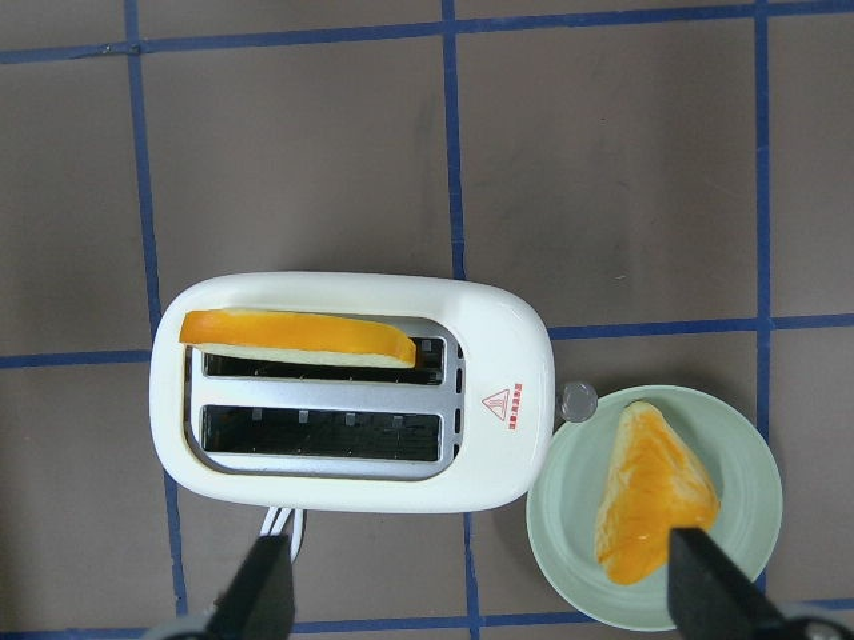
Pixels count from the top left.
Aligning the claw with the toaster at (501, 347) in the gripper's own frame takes 1.0 inches right and 1.1 inches up.
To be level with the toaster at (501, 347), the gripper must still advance 6.8 inches.
